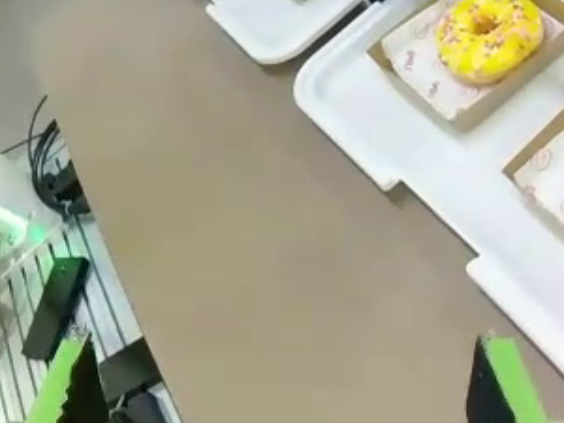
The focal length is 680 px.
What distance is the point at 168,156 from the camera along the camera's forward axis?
0.711 m

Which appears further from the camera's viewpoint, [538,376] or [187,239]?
[187,239]

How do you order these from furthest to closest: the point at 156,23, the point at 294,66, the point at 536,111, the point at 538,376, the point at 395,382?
the point at 156,23
the point at 294,66
the point at 536,111
the point at 395,382
the point at 538,376

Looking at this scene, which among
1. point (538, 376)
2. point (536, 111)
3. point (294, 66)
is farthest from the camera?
point (294, 66)

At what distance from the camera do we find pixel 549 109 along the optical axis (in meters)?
0.502

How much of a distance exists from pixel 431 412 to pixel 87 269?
0.601m

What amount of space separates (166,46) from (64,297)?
0.363 m

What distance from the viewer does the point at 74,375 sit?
128mm

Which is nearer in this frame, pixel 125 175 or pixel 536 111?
pixel 536 111

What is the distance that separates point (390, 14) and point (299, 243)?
235 millimetres

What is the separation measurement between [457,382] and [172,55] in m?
0.544

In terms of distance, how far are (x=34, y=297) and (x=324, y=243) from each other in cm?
55.5

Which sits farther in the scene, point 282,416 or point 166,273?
point 166,273

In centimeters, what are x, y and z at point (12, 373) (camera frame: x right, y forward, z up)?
(-36.9, 87.6, -22.8)

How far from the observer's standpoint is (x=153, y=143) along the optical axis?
737 millimetres

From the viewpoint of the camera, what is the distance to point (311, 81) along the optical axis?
0.623 meters

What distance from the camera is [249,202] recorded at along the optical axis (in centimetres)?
61.7

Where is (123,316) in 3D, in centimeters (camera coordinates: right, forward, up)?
(-19.7, 83.1, -13.3)

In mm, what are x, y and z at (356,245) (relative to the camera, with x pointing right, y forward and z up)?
(59, 536, -27)

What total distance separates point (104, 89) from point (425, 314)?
55.3cm

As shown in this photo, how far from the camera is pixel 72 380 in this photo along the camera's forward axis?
0.414ft

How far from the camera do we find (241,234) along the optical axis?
23.71 inches

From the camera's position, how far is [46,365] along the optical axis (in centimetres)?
85.2
